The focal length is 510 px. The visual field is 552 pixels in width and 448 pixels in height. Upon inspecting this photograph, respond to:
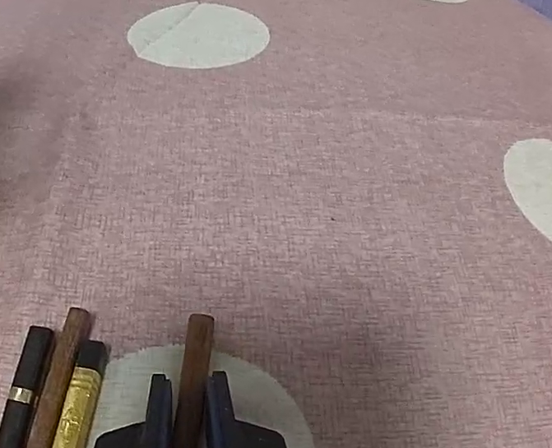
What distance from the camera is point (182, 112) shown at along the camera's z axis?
199mm

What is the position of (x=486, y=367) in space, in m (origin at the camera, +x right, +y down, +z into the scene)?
(0.065, 0.041, 0.139)

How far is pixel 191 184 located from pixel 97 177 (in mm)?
34

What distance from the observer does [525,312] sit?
0.498ft

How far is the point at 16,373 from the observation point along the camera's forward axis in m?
0.117

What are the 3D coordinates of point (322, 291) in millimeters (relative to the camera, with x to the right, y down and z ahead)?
(14, 20, 150)

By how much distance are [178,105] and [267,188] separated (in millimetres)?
57

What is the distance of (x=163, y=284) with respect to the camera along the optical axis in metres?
0.147

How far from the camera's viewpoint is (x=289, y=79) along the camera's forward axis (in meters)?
0.218

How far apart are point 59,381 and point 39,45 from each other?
0.615ft

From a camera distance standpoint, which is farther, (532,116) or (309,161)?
(532,116)

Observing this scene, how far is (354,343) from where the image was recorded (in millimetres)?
141

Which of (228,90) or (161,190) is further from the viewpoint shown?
(228,90)

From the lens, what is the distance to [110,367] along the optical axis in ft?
0.421

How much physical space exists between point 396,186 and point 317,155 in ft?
0.102

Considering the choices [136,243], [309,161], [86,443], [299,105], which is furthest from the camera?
[299,105]

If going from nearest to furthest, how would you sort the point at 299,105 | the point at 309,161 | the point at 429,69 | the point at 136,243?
the point at 136,243 → the point at 309,161 → the point at 299,105 → the point at 429,69

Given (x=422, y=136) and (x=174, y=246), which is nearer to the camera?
(x=174, y=246)

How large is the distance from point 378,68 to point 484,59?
0.071m

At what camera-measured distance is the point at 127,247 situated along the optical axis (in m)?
0.154

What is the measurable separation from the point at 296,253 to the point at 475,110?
122mm

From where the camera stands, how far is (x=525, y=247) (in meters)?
0.169

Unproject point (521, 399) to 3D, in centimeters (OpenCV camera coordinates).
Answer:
(7.5, 5.0, 13.3)
